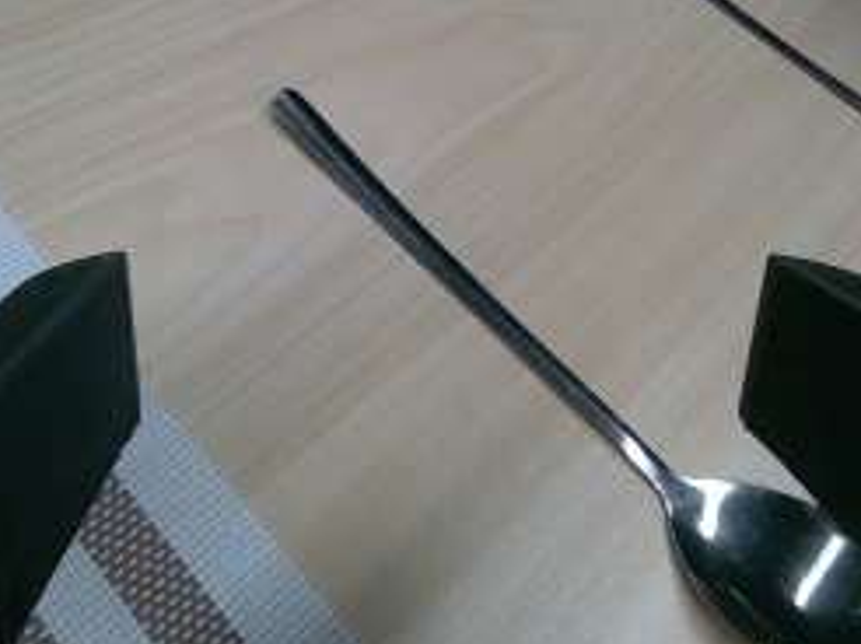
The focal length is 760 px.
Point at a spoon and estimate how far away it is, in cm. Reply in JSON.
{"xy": [792, 586], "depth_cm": 14.7}
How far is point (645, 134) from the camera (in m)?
0.23
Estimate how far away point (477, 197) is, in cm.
20.1
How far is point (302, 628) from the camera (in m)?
0.13
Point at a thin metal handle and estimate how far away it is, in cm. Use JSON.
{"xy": [316, 134], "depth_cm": 19.8}
